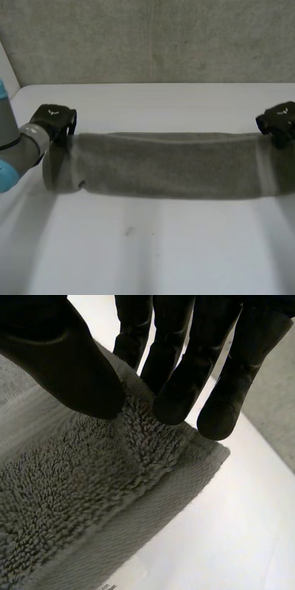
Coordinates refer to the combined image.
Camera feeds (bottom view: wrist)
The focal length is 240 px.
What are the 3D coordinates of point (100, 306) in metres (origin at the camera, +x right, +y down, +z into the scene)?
(-0.086, -0.248, 0.436)

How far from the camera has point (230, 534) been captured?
28.5 centimetres

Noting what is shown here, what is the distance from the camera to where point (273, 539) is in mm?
344

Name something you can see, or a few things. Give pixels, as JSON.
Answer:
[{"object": "white label", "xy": [123, 579]}]

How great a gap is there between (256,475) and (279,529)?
0.293 feet

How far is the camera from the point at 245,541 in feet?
0.978

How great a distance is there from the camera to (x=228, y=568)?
0.842 ft

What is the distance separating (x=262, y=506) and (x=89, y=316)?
0.415m

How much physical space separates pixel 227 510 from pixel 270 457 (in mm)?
263

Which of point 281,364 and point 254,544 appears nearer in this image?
point 254,544

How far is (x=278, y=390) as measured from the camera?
517 millimetres

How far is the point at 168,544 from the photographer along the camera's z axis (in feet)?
0.742

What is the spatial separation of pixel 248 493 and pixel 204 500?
4.46 inches

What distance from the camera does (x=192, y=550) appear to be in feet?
0.783

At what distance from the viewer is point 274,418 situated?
1.763 feet

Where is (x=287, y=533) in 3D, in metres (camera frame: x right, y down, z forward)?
(0.215, 0.141, 0.378)

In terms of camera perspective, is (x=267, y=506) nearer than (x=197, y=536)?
No

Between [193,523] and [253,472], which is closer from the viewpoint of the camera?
[193,523]
